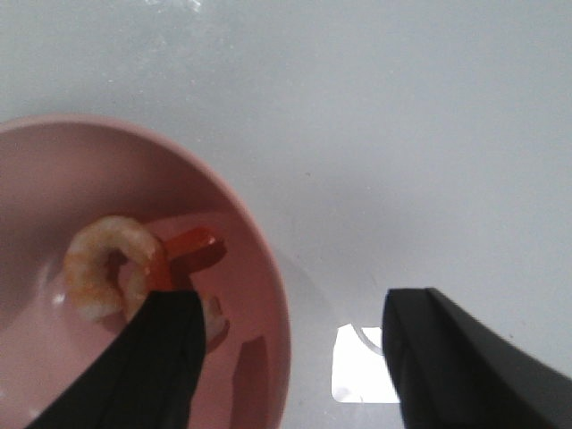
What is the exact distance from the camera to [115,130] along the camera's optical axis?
0.140 metres

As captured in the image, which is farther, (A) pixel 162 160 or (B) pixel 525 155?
(B) pixel 525 155

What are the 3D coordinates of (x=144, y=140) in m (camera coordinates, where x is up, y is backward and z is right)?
(0.021, -0.142, -0.047)

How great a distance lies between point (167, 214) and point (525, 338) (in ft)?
0.514

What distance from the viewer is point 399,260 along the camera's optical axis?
18.8 centimetres

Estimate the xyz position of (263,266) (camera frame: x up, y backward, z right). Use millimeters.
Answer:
(-21, -151, -9)

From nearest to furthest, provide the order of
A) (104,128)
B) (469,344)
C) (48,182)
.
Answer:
(469,344), (104,128), (48,182)

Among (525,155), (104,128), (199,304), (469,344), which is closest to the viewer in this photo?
(469,344)

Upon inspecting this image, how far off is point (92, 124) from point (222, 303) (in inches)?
3.22

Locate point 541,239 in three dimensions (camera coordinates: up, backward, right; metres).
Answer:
(-0.015, -0.187, 0.107)

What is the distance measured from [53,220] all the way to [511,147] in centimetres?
19.2

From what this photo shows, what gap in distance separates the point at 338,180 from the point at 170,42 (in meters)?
0.095

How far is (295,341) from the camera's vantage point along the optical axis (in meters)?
0.187

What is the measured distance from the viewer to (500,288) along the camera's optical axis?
18.6 cm

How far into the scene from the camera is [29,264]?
0.588ft

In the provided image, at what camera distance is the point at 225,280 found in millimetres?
173

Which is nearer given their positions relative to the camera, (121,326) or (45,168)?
(45,168)

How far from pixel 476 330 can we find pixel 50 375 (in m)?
0.168

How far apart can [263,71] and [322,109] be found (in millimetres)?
31

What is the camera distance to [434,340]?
8.8 centimetres

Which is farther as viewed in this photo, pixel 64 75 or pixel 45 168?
pixel 64 75

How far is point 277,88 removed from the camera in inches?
7.53

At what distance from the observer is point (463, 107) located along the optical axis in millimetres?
191
